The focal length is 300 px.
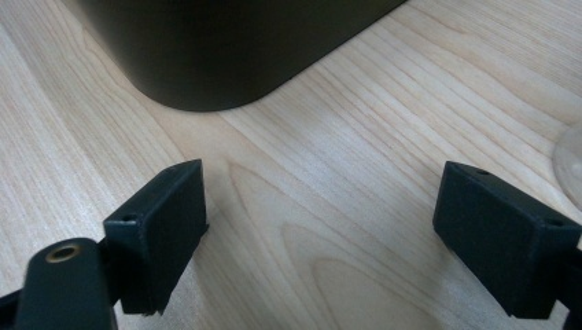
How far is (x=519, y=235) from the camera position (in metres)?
0.062

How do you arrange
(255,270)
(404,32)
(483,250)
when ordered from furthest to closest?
(404,32)
(255,270)
(483,250)

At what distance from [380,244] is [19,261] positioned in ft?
0.382

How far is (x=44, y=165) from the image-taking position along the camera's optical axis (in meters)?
0.112

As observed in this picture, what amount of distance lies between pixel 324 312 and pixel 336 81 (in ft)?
0.299

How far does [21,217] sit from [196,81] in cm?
7.6

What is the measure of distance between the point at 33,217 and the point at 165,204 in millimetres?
72

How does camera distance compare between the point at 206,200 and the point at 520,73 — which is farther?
the point at 520,73

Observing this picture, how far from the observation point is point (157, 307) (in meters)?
0.062

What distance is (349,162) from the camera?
11.1 cm

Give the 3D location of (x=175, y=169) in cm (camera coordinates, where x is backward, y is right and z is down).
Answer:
(-8.0, -3.1, 0.1)

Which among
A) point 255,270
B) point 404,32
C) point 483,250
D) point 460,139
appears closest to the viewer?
point 483,250

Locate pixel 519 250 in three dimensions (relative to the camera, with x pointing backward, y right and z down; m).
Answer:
(-0.062, 0.048, 0.018)

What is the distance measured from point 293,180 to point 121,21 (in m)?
0.073

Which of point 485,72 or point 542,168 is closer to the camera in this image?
point 542,168

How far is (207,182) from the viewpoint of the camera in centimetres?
10.8

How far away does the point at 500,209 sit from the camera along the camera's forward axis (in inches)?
2.63

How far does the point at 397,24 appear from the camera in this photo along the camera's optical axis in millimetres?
148

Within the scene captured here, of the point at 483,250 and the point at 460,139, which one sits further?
the point at 460,139

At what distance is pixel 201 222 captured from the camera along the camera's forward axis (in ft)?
0.294

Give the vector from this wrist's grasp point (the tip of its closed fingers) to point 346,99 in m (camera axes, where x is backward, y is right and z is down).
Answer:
(-0.013, 0.015, -0.034)

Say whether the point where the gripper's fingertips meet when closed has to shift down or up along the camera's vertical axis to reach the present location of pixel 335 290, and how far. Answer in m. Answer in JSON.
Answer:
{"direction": "down", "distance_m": 0.032}

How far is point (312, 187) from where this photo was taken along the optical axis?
107 millimetres

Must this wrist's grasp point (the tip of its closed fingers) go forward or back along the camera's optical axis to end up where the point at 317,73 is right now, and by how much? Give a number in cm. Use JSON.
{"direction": "forward", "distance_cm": 2.0}

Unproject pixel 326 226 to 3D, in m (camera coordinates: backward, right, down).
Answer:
(-0.100, 0.012, 0.021)

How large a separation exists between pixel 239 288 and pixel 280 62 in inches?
3.24

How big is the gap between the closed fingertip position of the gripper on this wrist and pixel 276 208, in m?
0.018
